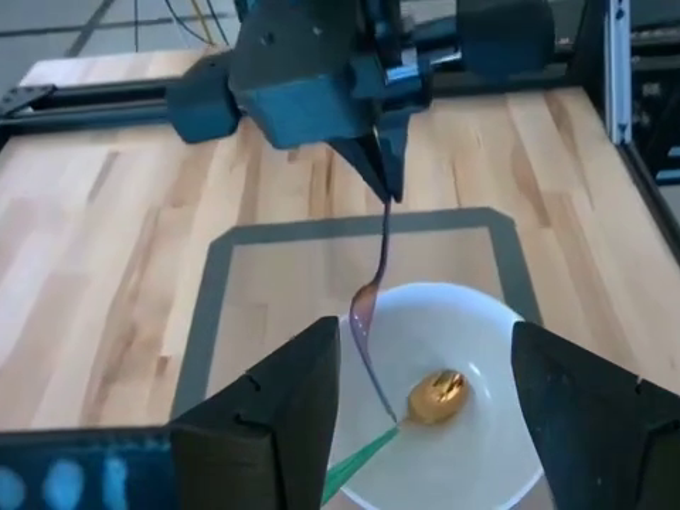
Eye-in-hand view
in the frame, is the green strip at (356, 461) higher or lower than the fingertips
lower
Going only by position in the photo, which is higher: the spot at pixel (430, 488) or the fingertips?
the fingertips
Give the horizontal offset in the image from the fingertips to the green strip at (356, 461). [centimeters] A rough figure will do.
left 3
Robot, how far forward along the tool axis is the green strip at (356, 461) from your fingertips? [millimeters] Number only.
105
